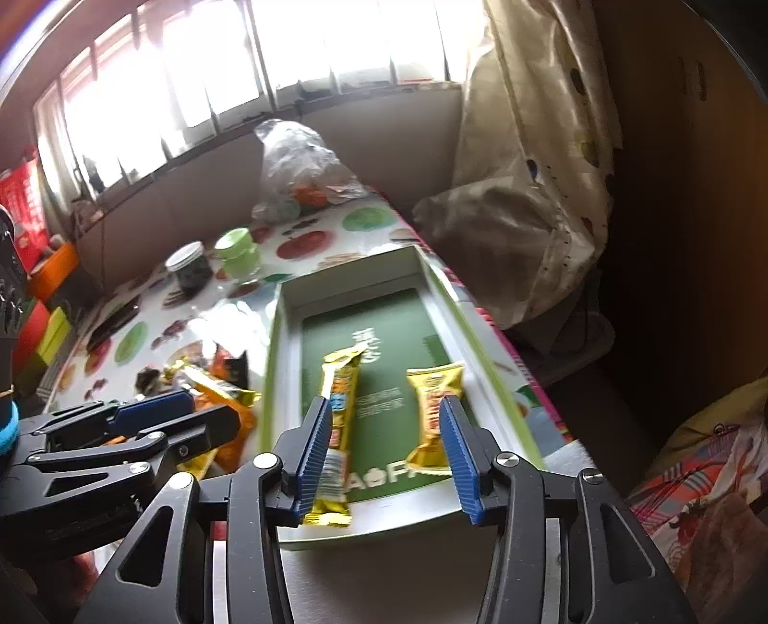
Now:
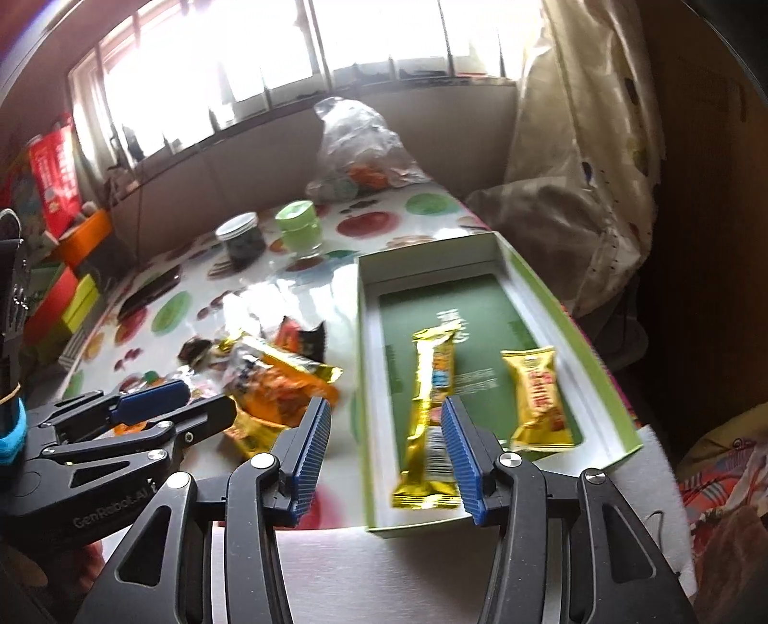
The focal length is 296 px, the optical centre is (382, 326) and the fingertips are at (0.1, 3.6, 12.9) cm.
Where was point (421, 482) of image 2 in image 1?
[316, 501]
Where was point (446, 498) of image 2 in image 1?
[338, 516]
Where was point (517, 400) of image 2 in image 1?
[420, 420]
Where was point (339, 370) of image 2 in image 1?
[258, 395]
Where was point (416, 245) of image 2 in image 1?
[335, 266]
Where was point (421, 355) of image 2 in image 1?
[324, 379]
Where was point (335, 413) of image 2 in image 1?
[251, 436]
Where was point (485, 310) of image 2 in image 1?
[401, 327]
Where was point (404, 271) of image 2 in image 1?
[328, 292]
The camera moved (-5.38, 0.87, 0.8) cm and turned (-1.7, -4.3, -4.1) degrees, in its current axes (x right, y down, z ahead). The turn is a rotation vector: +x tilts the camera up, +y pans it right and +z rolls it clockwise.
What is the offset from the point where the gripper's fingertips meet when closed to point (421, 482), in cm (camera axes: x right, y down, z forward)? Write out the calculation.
Match in image 1: (316, 501)
Lens distortion: too large to triangulate
Depth ≈ 13.9 cm
Right of the camera ≈ 2.0 cm
Down from the camera ≈ 8.2 cm
Offset = (right, down, depth) − fingertips = (2.0, 8.2, 13.9) − (0.1, 3.6, 12.9) = (1.9, 4.6, 1.0) cm
Between the fingers? no
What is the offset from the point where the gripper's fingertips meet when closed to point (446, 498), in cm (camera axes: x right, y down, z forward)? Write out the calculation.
Match in image 1: (338, 516)
Lens distortion: too large to triangulate
Depth ≈ 13.3 cm
Right of the camera ≈ 3.3 cm
Down from the camera ≈ 8.9 cm
Offset = (right, down, depth) − fingertips = (3.3, 8.9, 13.3) − (0.1, 3.6, 12.9) = (3.2, 5.3, 0.4) cm
Between the fingers? no
